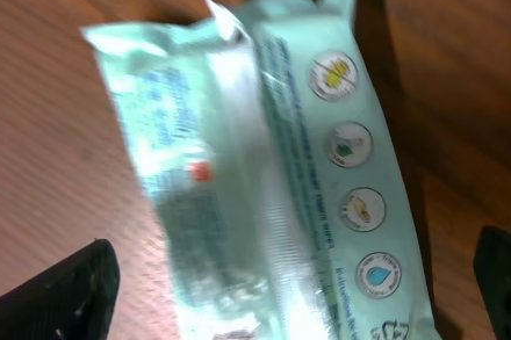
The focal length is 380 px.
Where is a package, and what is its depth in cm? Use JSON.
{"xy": [252, 123], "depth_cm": 10.0}
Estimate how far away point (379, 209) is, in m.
0.103
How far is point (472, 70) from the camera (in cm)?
11.4
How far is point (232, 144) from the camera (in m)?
0.100
